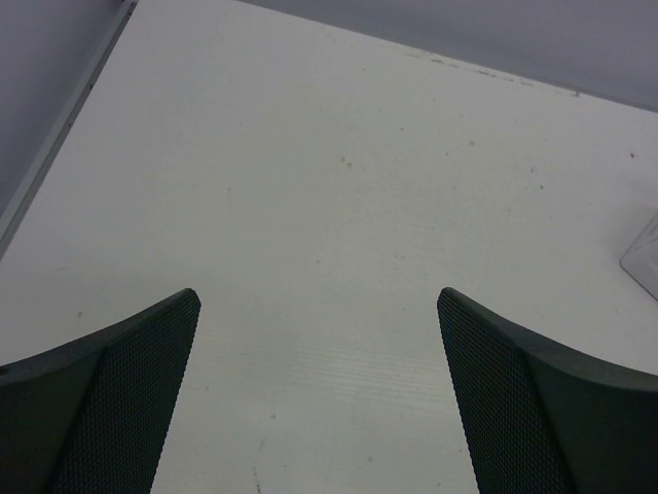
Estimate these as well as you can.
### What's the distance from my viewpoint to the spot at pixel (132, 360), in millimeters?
102

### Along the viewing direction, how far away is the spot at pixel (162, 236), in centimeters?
39.5

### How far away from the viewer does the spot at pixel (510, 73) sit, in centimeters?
60.6

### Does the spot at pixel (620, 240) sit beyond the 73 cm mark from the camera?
no

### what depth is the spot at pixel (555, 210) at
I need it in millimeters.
513

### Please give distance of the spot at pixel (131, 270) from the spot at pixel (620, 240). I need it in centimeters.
58.0

